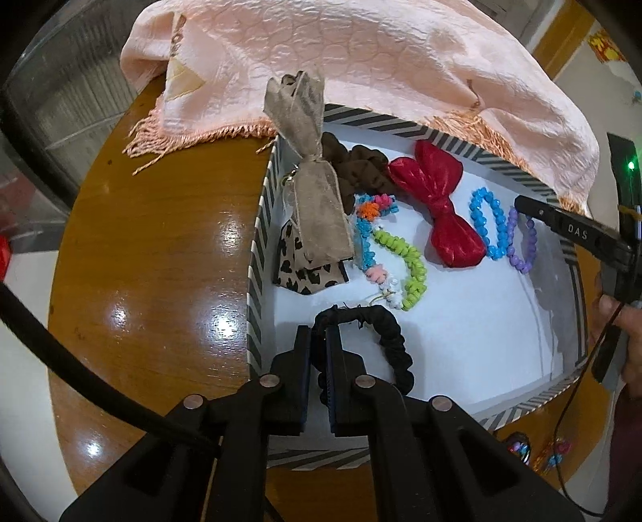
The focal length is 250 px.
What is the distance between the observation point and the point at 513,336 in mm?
161

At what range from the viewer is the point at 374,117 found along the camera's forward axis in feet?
0.534

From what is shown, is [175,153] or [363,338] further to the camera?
[175,153]

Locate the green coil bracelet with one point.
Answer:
[409,261]

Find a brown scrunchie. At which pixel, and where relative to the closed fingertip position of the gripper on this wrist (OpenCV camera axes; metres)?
(360, 168), offset (0.027, -0.102, 0.023)

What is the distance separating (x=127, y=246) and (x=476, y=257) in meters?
0.263

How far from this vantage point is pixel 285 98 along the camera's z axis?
115 mm

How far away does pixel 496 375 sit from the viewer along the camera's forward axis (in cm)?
14.9

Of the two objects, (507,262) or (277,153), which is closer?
(277,153)

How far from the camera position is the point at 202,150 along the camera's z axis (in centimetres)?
17.2

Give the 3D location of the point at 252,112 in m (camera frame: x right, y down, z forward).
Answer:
(-0.062, -0.143, 0.184)

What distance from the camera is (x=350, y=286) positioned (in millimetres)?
152

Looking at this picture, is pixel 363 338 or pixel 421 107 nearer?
pixel 363 338

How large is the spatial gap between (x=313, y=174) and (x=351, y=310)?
7.6 centimetres

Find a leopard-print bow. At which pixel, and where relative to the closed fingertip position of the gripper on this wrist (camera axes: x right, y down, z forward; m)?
(308, 225), offset (-0.006, -0.057, -0.011)

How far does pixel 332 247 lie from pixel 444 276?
97mm

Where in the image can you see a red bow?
[441, 217]

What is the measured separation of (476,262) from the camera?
16.6cm

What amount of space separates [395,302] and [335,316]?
4.4 cm

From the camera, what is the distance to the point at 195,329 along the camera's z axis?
0.437 feet

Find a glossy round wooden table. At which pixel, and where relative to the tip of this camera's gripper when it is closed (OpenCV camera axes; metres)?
[160,241], offset (-0.112, -0.055, 0.015)

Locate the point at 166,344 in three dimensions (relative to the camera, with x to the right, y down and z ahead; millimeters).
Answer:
(-97, 47, 127)

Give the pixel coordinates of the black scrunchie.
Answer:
(395, 345)
